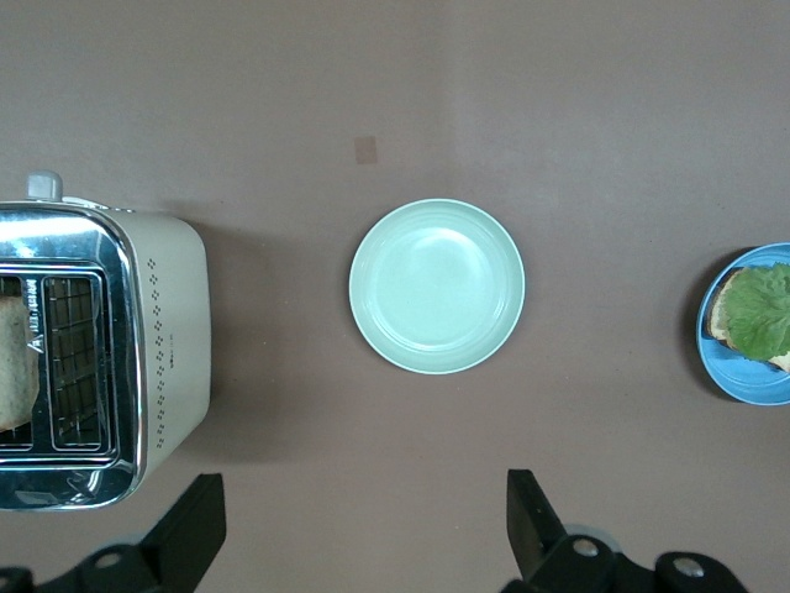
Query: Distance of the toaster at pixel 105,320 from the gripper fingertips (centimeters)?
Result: 30.1
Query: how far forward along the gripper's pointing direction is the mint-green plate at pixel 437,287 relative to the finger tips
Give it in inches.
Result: 15.6
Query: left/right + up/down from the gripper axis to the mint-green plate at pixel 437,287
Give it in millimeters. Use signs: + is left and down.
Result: -54, -45
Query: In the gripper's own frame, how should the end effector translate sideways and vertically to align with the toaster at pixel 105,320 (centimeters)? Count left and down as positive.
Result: 21.7, -3.0
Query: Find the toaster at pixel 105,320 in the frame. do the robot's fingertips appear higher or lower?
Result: lower
